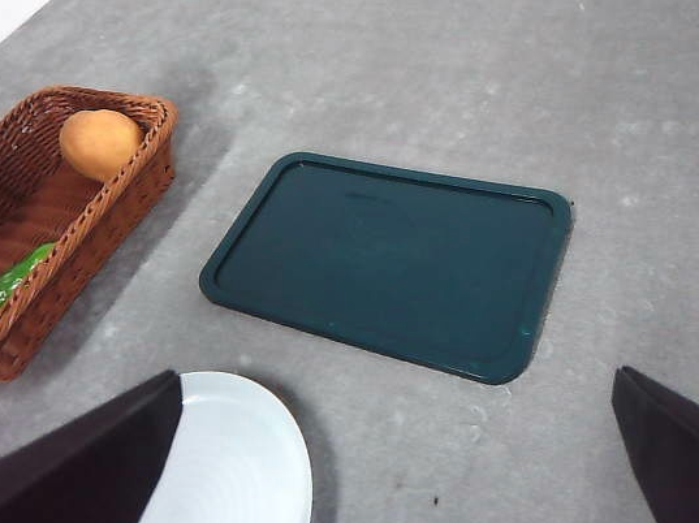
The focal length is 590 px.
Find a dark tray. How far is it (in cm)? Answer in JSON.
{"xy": [426, 268], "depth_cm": 43.2}
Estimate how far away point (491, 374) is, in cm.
37.2
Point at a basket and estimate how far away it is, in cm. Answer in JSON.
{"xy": [41, 202], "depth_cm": 56.9}
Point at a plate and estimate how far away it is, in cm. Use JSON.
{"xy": [232, 496], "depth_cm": 36.2}
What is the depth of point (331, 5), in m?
0.685
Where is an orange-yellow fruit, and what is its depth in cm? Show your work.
Position in the image: (98, 141)
Edge pixels: (73, 167), (121, 114)
Apparent size = sqrt((121 - 73)^2 + (167 - 114)^2) = 72 px
True size ≈ 6.3 cm
Depth = focal length * true size / apparent size = 590 * 6.3 / 72 = 51.6 cm
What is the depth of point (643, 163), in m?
0.455
